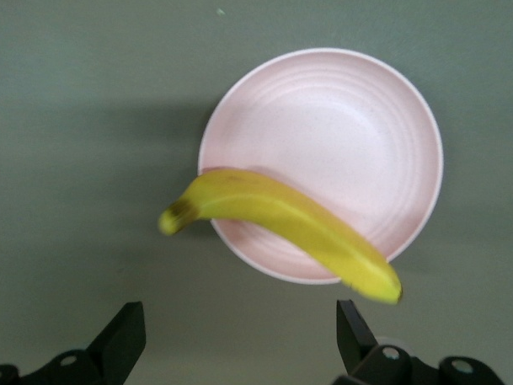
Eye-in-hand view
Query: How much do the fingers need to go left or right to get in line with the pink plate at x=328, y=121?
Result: Something like 6.6 cm right.
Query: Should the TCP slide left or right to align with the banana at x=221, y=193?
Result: The banana at x=221, y=193? left.
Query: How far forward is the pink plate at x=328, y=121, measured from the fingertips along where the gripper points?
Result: It's 11.3 cm.
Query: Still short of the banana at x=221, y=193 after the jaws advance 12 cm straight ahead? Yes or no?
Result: no
